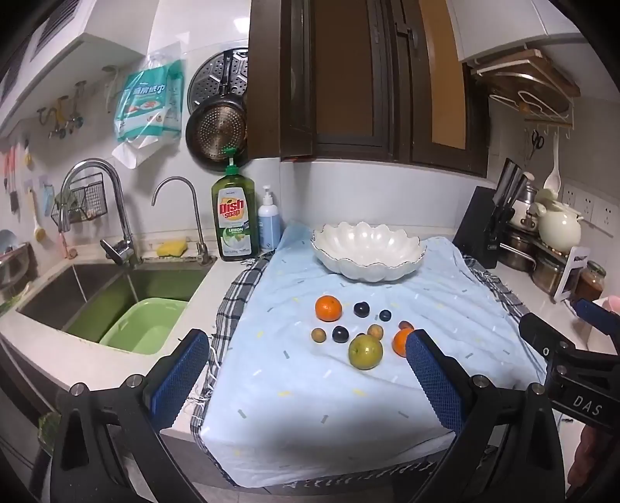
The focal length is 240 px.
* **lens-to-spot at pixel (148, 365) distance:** 28.8 centimetres
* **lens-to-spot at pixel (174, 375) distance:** 7.2 centimetres
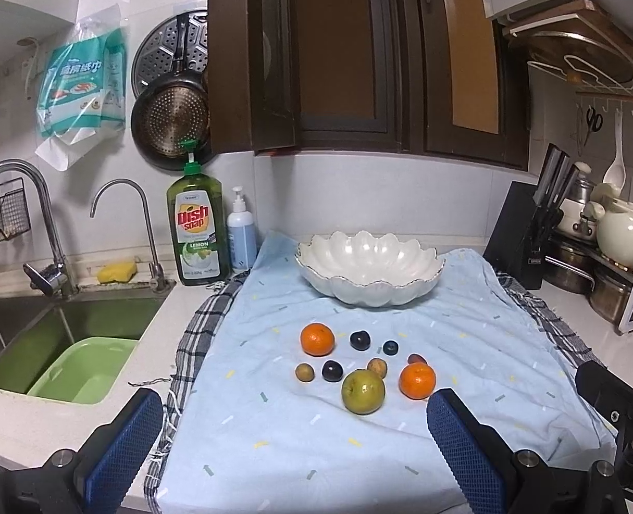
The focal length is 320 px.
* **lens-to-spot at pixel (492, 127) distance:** 74.8 centimetres
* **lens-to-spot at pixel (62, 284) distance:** 58.8 centimetres
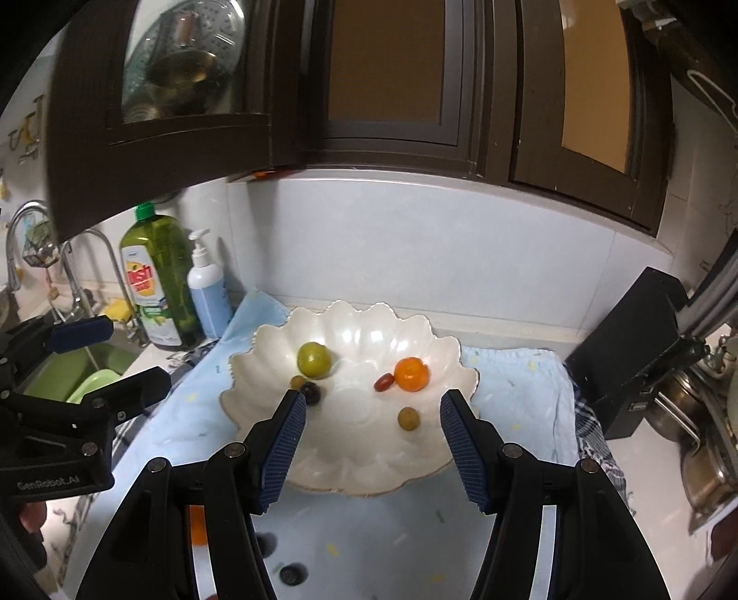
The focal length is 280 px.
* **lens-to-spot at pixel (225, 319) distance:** 41.3 centimetres
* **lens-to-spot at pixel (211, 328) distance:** 40.3 centimetres
